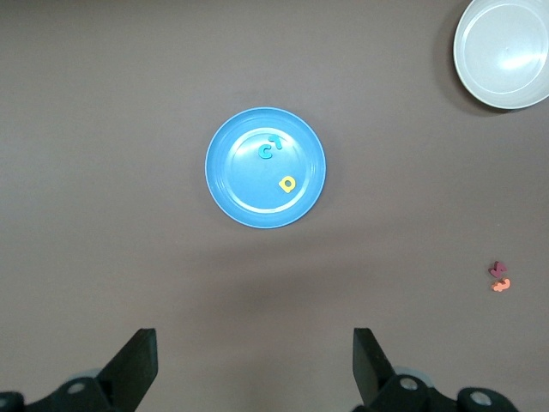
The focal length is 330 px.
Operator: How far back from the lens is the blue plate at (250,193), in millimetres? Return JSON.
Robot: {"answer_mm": 566}
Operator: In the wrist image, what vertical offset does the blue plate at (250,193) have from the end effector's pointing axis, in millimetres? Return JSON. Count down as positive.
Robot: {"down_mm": -54}
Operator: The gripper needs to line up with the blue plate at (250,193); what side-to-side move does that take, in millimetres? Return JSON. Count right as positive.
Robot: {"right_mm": -37}
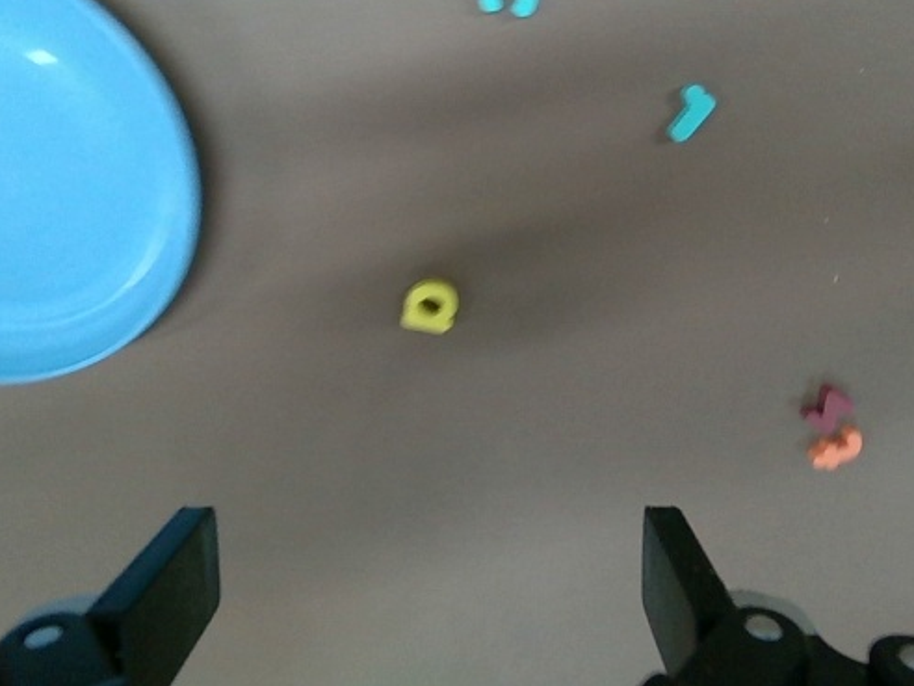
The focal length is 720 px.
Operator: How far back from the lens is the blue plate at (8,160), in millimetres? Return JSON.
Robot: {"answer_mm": 317}
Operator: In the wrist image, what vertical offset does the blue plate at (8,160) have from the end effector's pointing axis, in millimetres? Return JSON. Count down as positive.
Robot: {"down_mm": -88}
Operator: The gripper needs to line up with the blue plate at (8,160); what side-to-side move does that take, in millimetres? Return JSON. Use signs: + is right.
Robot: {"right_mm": -199}
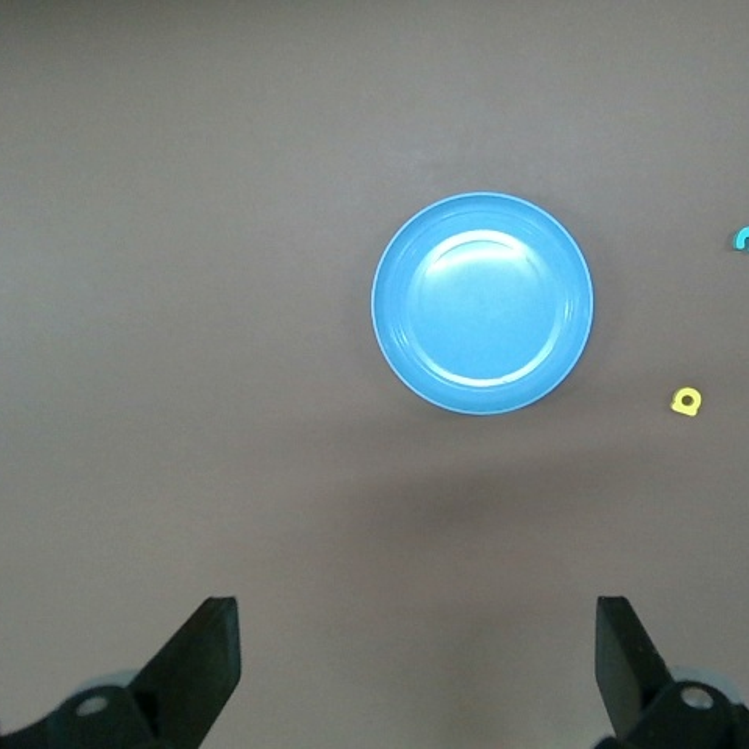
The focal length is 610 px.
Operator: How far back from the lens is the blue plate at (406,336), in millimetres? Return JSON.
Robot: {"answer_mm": 560}
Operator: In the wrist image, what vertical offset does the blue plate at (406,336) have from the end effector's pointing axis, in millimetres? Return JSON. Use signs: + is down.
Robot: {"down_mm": -69}
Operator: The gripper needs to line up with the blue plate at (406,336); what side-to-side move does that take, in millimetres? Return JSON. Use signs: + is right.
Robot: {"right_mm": -38}
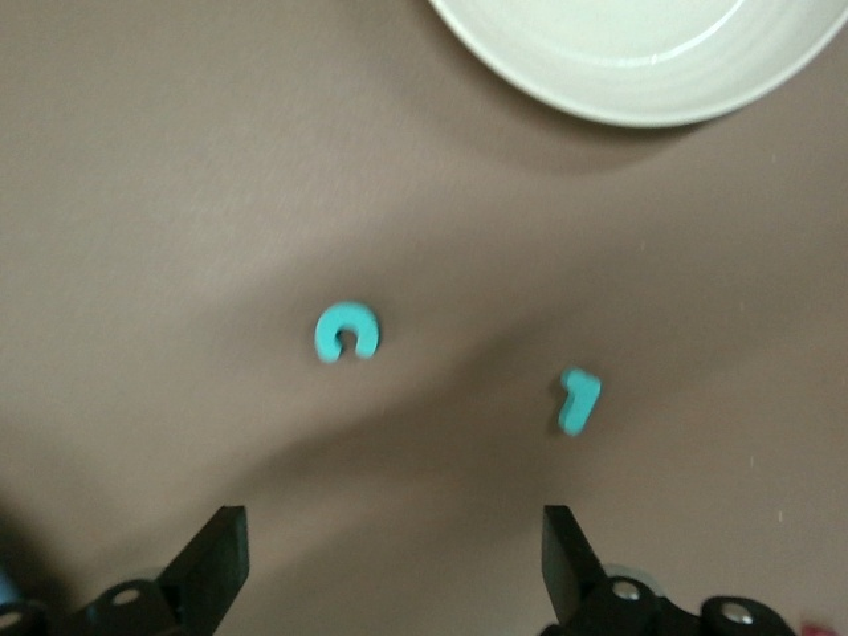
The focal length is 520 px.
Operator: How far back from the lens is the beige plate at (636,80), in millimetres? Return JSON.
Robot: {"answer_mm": 201}
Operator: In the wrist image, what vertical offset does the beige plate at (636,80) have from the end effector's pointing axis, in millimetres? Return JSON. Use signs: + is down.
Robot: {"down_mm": -155}
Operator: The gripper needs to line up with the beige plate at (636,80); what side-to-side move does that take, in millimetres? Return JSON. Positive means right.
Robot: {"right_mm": 93}
